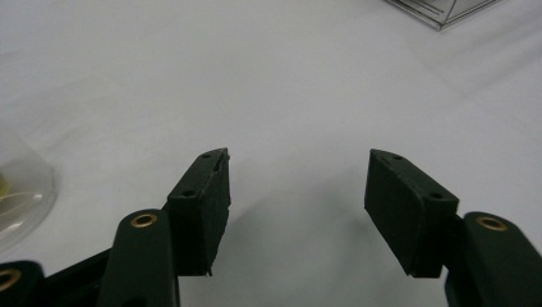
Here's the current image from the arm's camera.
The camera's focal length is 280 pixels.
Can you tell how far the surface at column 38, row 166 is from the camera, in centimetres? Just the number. 13.5
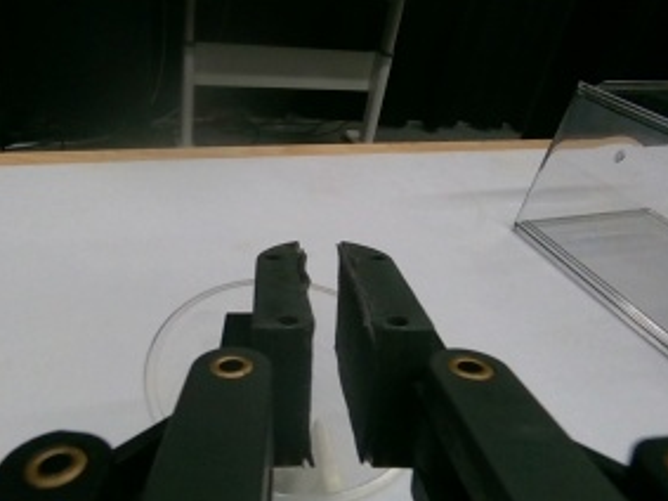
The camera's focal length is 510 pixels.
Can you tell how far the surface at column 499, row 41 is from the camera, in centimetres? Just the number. 233.8
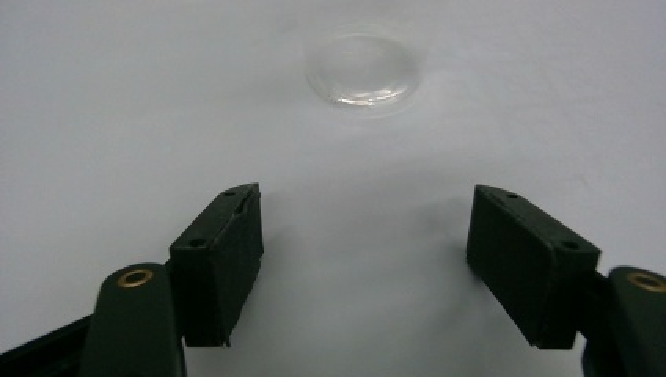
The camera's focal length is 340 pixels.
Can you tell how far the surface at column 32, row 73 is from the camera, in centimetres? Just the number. 15.8
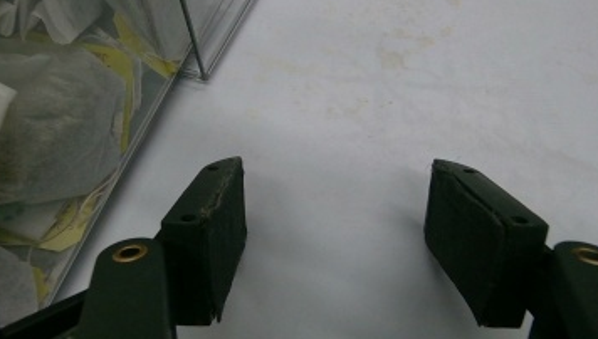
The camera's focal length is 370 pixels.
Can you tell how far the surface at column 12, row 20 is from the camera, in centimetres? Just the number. 7.5
